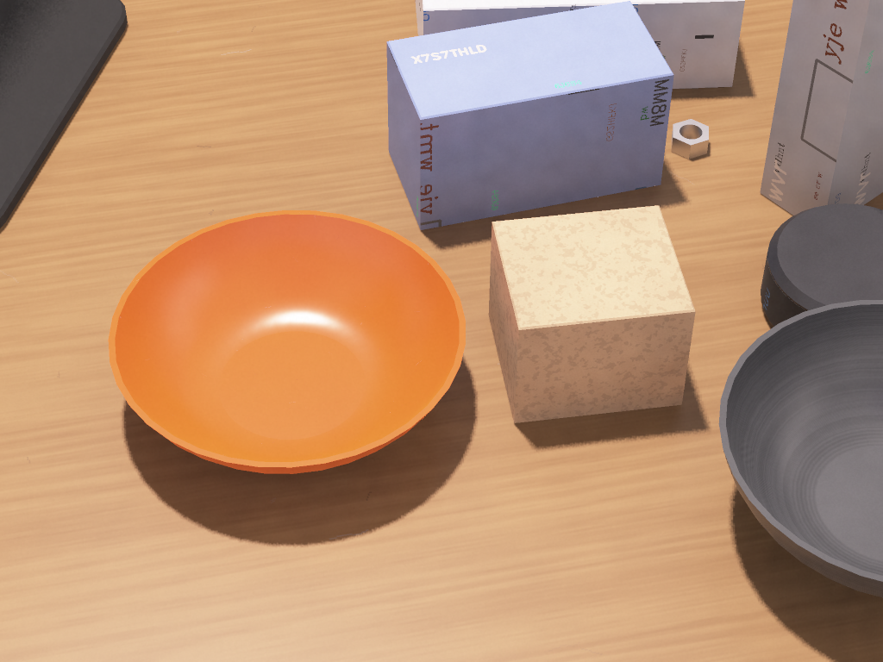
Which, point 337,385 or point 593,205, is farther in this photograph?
point 593,205

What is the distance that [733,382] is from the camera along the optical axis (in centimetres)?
82.6

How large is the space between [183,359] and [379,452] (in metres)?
0.11

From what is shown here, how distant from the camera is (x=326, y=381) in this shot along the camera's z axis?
2.915 ft

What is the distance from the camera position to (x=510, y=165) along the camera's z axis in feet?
3.12

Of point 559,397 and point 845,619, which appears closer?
point 845,619

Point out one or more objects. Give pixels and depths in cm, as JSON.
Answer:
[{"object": "bowl", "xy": [287, 340], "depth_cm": 90.7}, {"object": "nut", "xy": [690, 139], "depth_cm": 100.4}]

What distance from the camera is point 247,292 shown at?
3.008ft

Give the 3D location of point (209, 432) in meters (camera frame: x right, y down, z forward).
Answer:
(-0.107, 0.047, 0.861)

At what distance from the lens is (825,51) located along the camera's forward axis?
89.9 centimetres

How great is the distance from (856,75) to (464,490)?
27.4cm

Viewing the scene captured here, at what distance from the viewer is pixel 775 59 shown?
1069mm

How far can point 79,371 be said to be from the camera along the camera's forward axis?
898 mm

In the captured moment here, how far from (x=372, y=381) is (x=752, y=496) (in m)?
0.20

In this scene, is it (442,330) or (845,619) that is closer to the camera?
(845,619)

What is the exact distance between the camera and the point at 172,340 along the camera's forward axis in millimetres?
891

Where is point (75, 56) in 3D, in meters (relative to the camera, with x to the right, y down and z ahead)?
(-0.206, -0.154, 1.051)

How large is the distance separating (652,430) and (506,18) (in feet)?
0.85
